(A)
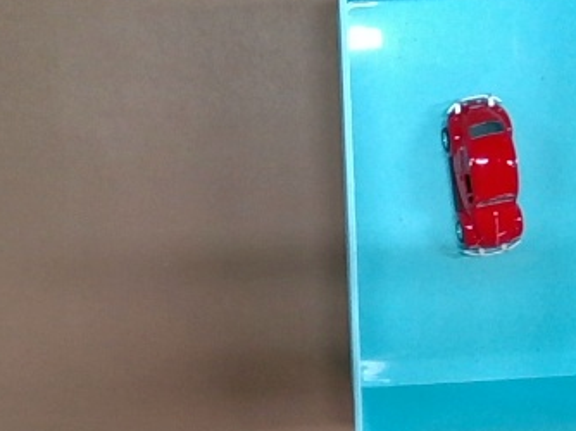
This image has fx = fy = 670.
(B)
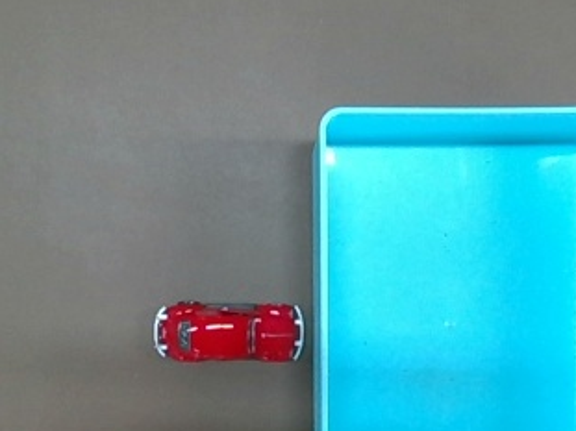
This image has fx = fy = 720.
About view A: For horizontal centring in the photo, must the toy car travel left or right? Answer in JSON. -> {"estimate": "left"}
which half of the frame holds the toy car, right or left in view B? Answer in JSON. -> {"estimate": "left"}
